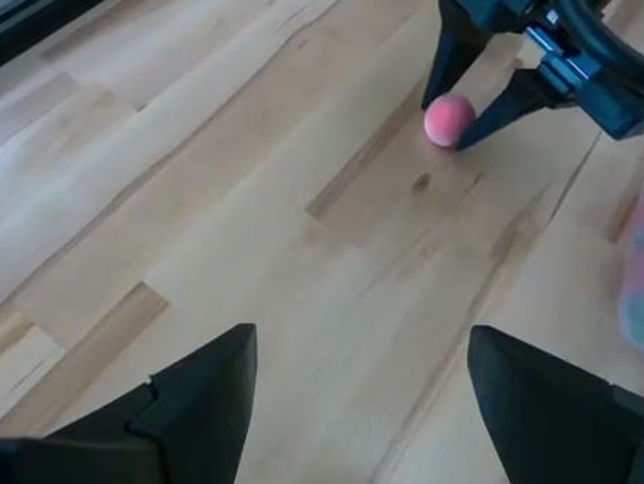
TCP advance needed to reach the pink fruit at pixel <448, 118> (cm) = 23
Tool tip up/down in camera frame to the pink fruit at pixel <448, 118> = up
lateral correction for the pink fruit at pixel <448, 118> (cm) = right by 7
